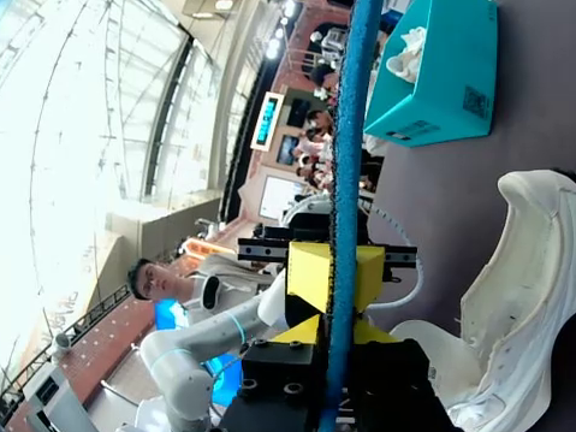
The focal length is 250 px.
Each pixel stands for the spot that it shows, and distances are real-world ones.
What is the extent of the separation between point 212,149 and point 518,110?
7.644 meters

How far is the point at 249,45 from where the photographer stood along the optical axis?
5824 millimetres

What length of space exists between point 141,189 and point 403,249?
6799mm

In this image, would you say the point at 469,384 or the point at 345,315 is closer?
the point at 345,315

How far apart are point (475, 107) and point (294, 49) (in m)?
7.392

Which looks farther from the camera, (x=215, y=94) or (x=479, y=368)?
(x=215, y=94)

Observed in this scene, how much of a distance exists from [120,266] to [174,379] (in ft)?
19.172

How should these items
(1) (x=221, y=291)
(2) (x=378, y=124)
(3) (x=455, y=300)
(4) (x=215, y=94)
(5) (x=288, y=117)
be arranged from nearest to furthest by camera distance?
(3) (x=455, y=300) < (2) (x=378, y=124) < (1) (x=221, y=291) < (4) (x=215, y=94) < (5) (x=288, y=117)

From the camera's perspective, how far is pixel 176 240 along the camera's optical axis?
624.2 cm

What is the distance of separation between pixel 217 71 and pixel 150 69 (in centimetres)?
188.2

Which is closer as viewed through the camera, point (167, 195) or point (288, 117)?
point (167, 195)

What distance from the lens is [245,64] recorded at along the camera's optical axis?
6.480 metres

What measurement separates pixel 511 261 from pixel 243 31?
7.537 meters

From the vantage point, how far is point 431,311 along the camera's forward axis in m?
0.354

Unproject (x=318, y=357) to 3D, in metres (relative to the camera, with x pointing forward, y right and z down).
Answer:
(0.076, 0.008, 0.048)

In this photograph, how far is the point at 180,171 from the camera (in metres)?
6.534

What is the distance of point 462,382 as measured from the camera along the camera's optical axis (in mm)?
124

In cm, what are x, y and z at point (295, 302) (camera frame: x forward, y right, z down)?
(20.3, 0.4, 7.2)

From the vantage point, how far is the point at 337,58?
4.119 m

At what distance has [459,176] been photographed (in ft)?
1.164

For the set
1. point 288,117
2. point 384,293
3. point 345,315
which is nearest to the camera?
point 345,315

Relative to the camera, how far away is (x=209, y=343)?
547 millimetres

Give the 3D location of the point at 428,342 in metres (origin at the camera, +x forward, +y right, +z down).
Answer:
(0.151, 0.102, 0.096)
